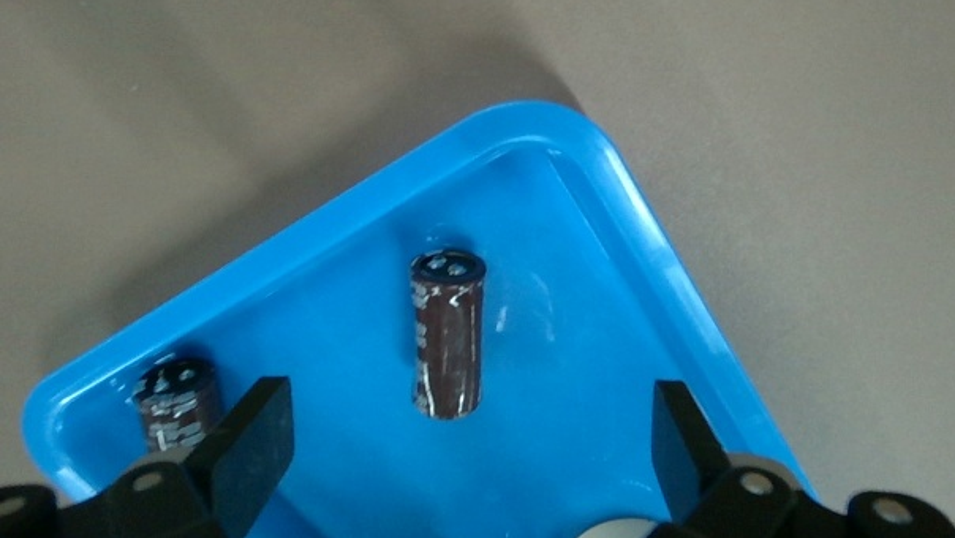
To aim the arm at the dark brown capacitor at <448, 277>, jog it one centimetre to the left and two centimetres up.
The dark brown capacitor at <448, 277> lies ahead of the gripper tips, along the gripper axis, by six centimetres.
